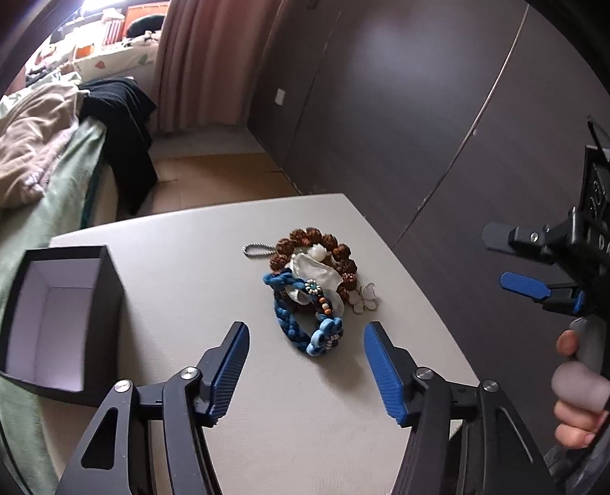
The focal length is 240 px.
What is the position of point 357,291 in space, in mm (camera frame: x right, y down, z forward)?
(57, 47, 253)

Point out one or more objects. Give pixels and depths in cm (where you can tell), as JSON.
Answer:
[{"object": "blue braided bracelet", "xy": [300, 332]}, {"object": "white butterfly charm", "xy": [364, 299], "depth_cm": 24.9}, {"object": "dark wardrobe doors", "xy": [421, 110], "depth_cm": 54.8}, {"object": "open black box", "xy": [57, 316]}, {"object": "brown bead bracelet", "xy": [314, 239]}, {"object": "bed", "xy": [54, 181]}]

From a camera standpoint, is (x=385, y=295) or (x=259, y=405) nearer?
(x=259, y=405)

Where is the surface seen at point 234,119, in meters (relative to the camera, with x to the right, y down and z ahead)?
(-0.481, -0.896, 1.446)

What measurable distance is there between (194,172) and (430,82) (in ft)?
3.539

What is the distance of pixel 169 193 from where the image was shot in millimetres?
923

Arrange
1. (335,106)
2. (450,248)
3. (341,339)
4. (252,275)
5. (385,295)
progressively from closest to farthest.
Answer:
1. (341,339)
2. (252,275)
3. (385,295)
4. (450,248)
5. (335,106)

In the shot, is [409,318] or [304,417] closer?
[304,417]

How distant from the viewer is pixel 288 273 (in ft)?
0.692

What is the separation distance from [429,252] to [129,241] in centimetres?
68.2

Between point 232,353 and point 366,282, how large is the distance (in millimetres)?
210

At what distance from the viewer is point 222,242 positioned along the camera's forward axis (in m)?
0.253

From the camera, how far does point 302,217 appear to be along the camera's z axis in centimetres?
31.7

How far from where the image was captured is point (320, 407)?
0.536ft

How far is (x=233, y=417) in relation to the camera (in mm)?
140

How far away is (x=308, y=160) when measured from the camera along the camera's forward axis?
3.434 feet

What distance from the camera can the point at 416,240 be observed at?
655 millimetres

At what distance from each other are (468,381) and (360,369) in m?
0.157
